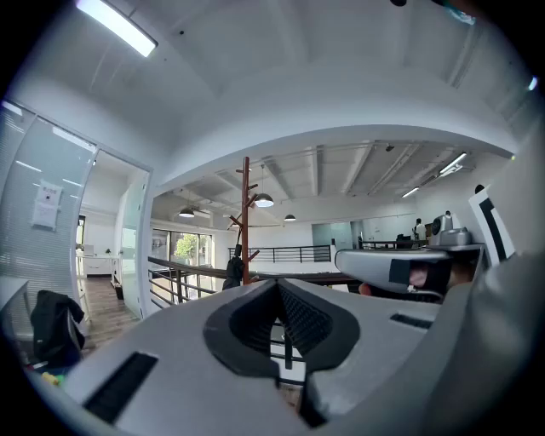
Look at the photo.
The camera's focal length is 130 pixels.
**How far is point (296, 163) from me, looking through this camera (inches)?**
153.5 in

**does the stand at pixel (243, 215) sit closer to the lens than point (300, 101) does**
yes

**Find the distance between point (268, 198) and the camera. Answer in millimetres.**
2876 mm

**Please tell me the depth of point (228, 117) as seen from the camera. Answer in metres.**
1.444 m

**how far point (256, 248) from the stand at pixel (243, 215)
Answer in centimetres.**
634.9 cm

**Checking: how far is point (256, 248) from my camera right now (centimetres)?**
674.4 cm

